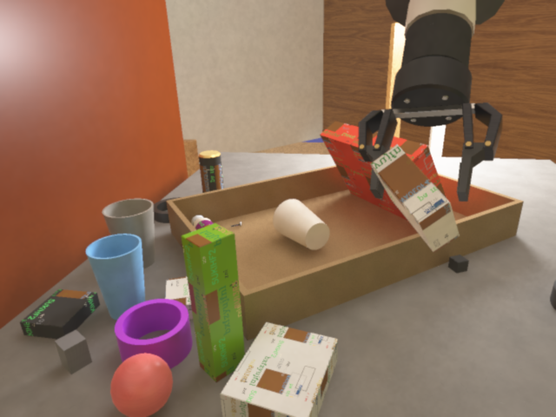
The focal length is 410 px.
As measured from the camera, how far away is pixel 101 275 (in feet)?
1.91

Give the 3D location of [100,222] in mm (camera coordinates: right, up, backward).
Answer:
(-464, -37, -1065)

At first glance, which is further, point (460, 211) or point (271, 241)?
point (460, 211)

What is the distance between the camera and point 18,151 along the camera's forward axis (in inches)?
31.62

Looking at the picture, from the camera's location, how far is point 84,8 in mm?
966

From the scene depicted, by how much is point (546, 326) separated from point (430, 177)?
309mm

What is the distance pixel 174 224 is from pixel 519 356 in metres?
0.64

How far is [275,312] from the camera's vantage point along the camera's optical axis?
577 mm

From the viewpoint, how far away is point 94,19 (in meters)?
1.00

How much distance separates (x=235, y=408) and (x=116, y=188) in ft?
2.76

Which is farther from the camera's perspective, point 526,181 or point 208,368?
point 526,181

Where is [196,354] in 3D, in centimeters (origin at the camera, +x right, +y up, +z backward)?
(-10.9, -19.6, -54.9)

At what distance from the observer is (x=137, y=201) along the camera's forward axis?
0.77 meters

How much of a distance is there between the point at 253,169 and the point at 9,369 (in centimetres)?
86.8

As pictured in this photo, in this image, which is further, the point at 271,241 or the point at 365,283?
the point at 271,241

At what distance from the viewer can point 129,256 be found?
579 millimetres

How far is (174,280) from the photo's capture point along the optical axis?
26.24 inches
